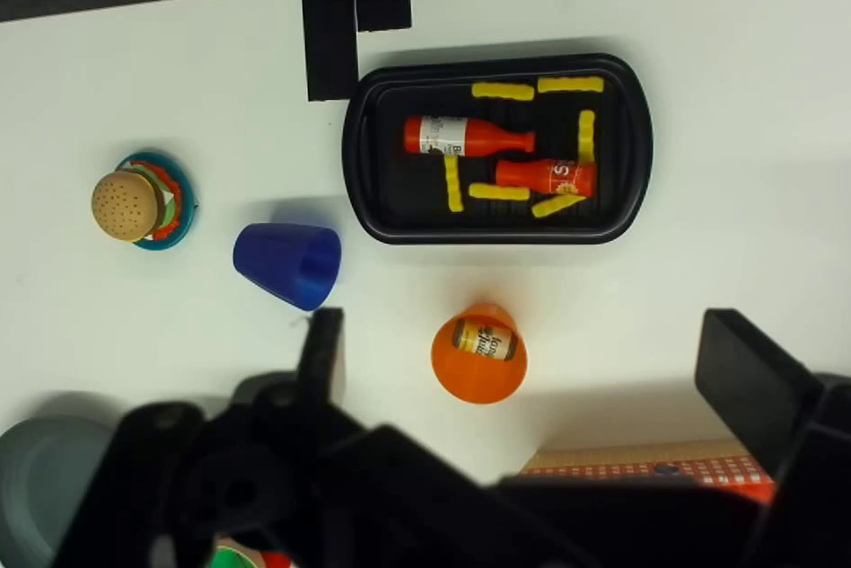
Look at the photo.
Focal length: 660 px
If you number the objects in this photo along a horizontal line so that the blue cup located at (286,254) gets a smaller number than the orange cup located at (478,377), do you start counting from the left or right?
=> Left.
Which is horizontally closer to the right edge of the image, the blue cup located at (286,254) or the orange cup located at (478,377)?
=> The orange cup.
